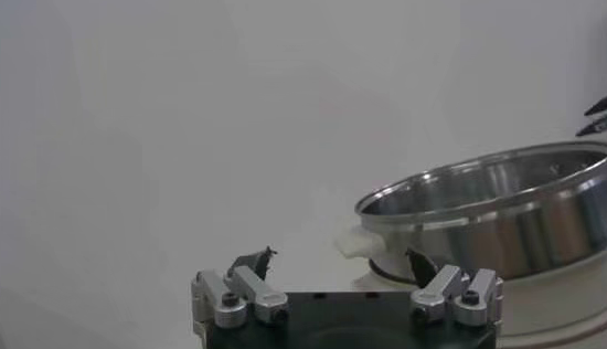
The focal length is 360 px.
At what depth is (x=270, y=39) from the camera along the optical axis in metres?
0.694

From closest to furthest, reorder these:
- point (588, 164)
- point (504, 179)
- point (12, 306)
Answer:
point (588, 164)
point (504, 179)
point (12, 306)

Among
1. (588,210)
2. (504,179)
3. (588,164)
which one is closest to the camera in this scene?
(588,210)

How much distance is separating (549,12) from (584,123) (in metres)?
0.288

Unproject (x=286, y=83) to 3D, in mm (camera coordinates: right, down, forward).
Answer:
(-32, -176, 706)

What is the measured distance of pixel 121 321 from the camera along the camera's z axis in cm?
66.0

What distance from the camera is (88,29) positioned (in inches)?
24.40

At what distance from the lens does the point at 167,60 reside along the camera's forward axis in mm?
652

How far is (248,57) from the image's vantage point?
686 millimetres

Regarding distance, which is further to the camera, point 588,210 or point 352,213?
point 352,213

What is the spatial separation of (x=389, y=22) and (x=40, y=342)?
879 mm

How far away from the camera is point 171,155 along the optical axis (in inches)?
26.11

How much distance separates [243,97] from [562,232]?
0.550 metres

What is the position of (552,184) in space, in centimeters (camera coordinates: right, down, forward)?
(20.5, 0.9, 28.8)

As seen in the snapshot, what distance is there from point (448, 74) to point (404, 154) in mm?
208

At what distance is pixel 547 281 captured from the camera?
0.296 m

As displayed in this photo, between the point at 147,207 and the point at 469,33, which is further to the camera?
the point at 469,33

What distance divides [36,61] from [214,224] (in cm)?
39.5

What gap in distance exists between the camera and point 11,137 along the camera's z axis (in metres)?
0.605

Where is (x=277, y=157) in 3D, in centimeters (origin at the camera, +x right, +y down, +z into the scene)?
(-4.9, -3.3, 70.8)

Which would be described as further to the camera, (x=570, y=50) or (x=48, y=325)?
(x=570, y=50)

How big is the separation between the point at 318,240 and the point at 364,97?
0.307 metres

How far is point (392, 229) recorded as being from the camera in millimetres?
351
